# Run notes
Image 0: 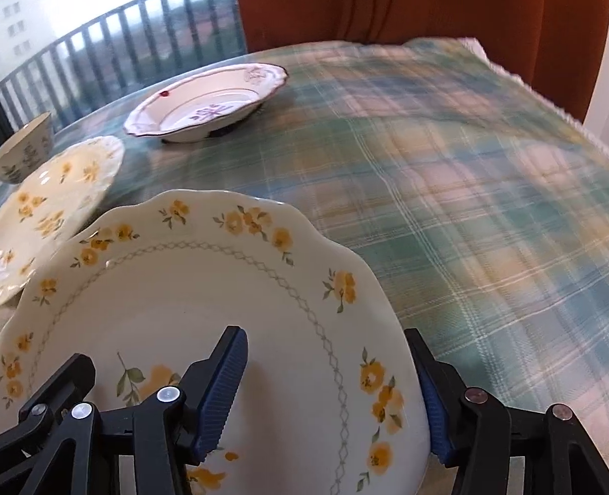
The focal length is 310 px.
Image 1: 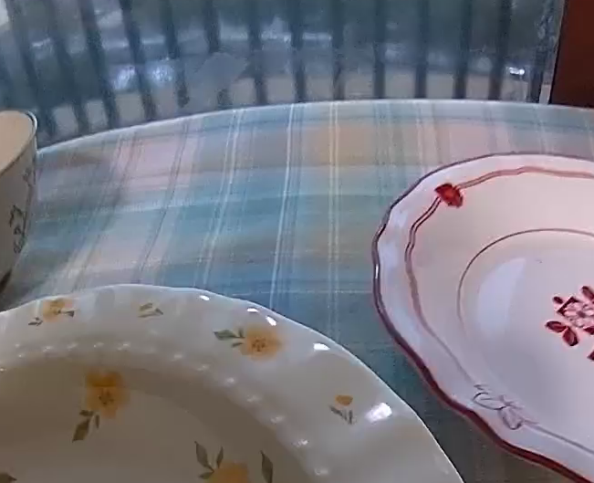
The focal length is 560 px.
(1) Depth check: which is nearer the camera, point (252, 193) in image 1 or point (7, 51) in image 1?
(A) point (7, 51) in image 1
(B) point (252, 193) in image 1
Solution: B
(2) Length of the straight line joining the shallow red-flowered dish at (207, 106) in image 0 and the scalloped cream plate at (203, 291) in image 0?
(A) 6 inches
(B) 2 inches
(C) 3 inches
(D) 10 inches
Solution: D
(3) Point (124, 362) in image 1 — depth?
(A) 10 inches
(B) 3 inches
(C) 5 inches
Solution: C
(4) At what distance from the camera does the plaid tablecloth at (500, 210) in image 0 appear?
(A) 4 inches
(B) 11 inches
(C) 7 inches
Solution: C
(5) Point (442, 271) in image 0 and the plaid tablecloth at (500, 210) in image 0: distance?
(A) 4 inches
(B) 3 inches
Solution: B
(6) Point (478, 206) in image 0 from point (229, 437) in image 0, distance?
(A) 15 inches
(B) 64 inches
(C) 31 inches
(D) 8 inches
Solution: D
